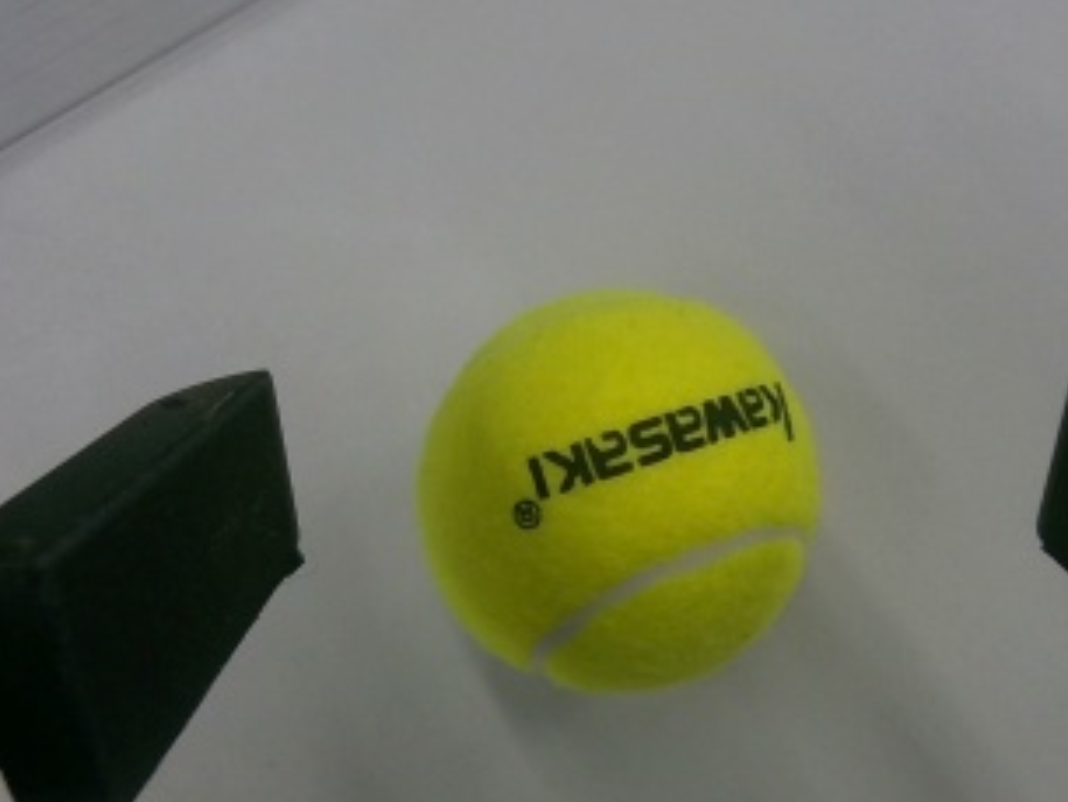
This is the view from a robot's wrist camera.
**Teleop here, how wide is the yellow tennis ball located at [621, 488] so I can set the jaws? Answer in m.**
0.061 m

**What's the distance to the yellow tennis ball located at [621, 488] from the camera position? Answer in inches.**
4.0 in

